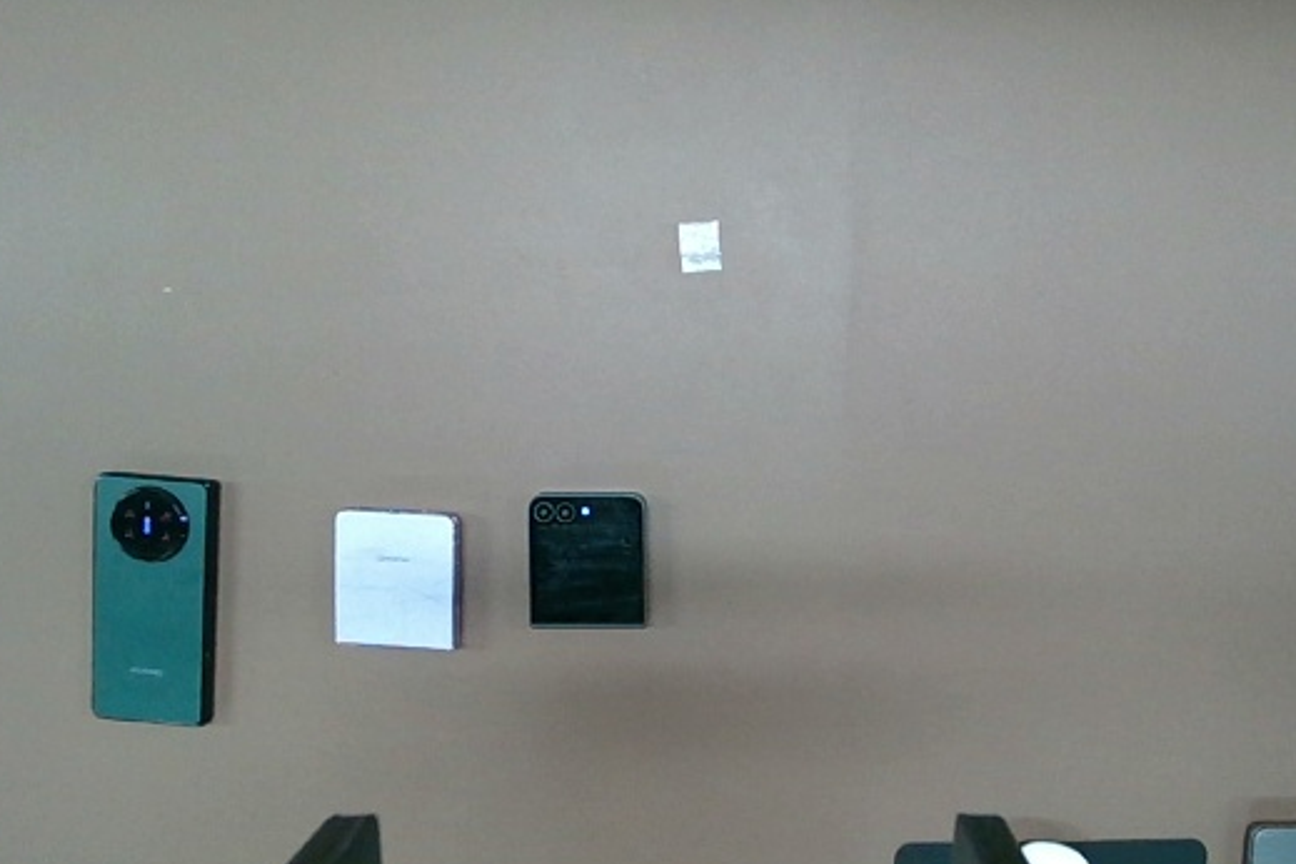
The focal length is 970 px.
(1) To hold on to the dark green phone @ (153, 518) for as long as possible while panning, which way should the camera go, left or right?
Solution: left
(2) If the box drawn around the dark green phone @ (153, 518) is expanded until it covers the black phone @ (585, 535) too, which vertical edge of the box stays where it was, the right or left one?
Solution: left
